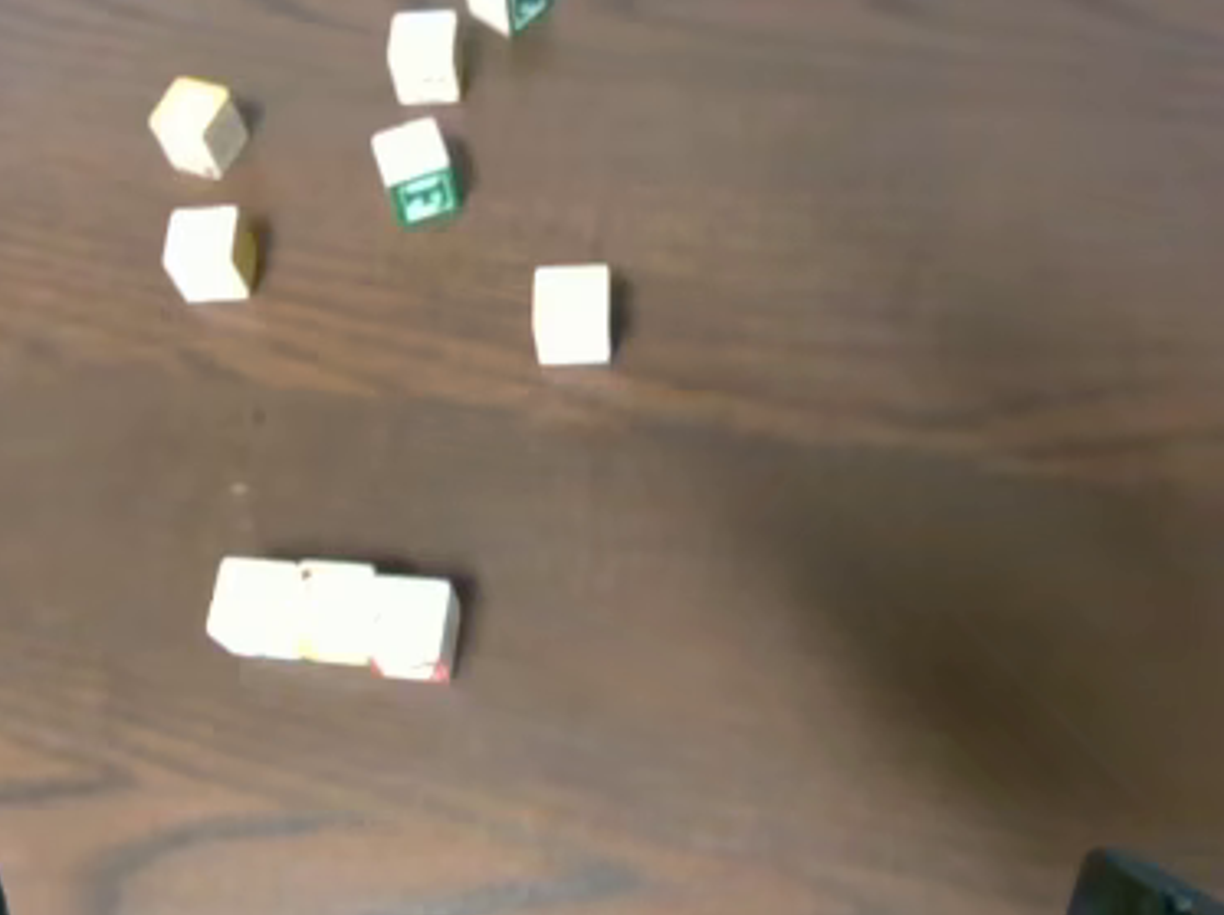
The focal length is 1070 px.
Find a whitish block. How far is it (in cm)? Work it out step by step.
Pixel: (195, 122)
Endpoints: (175, 164), (224, 90)
Apparent size = √((224 - 175)² + (164 - 90)²) = 89 px
Physical size ≈ 4.2 cm
Distance from the camera = focal length · physical size / apparent size = 1070 · 4.2 / 89 = 50.5 cm
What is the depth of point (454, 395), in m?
0.459
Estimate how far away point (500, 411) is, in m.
0.453
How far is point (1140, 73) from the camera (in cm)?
48.4
